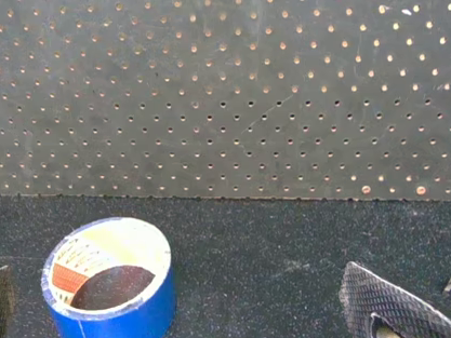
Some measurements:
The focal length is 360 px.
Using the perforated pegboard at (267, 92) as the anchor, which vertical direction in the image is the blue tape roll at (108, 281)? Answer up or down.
down
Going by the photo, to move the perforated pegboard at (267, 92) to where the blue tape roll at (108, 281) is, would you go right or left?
left
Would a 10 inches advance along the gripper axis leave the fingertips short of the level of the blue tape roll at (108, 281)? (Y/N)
N
